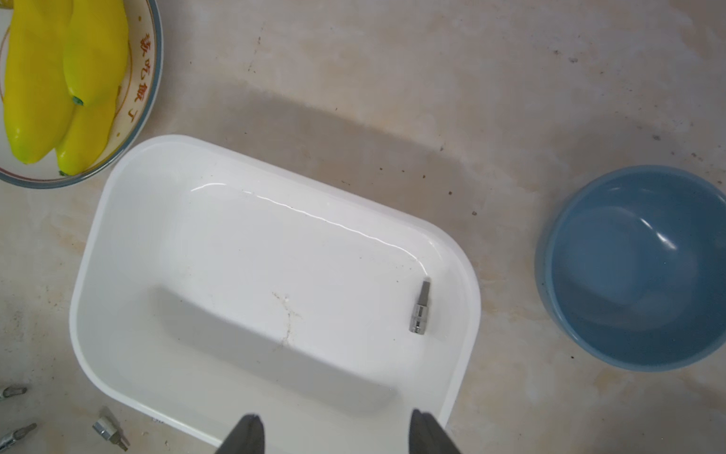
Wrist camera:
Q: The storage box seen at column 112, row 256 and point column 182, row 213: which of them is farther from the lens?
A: Point column 182, row 213.
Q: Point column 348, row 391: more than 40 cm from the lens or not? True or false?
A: False.
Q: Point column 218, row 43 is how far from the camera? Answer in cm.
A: About 25.9 cm.
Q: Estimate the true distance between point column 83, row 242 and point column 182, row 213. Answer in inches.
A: About 4.0 in.
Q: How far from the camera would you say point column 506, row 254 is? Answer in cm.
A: About 25.0 cm.
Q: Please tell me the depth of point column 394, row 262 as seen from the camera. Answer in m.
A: About 0.251 m.
